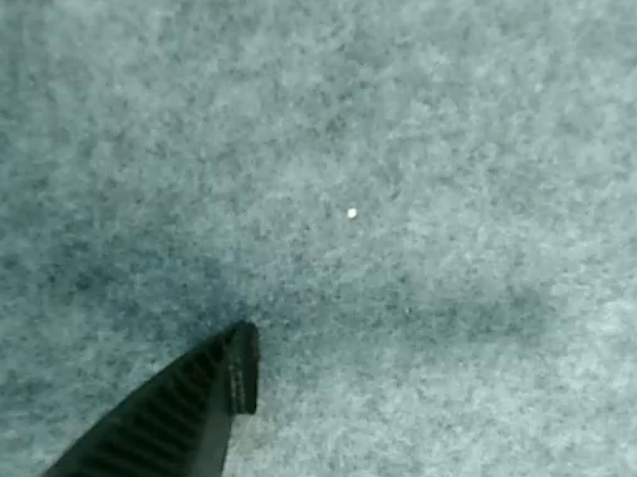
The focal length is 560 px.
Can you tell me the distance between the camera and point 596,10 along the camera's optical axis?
0.120 metres

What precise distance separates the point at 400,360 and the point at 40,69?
0.091 metres

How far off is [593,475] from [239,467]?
0.081 m

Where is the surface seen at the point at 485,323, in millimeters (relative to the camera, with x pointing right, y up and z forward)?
(36, -18, 125)

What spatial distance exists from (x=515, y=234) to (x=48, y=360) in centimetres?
10.0

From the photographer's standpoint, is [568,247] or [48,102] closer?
[48,102]

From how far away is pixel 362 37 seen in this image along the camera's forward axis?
11.1 centimetres

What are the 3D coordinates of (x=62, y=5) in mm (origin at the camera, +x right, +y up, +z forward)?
(-47, 42, 101)

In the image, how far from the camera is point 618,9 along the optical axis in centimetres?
12.1

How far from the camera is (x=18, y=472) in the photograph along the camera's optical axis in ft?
0.368

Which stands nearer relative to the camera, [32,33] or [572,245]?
[32,33]

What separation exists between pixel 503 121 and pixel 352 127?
0.106ft

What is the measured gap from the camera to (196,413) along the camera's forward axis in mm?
94

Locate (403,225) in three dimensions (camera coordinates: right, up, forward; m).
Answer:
(0.018, 0.003, 0.118)

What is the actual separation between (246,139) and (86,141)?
3.0 cm

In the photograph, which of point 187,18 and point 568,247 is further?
point 568,247

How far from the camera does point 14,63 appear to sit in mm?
102

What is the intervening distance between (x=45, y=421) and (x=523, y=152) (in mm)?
112

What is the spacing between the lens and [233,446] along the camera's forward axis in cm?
11.9

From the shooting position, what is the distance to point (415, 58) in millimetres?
114

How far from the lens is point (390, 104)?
4.49 inches
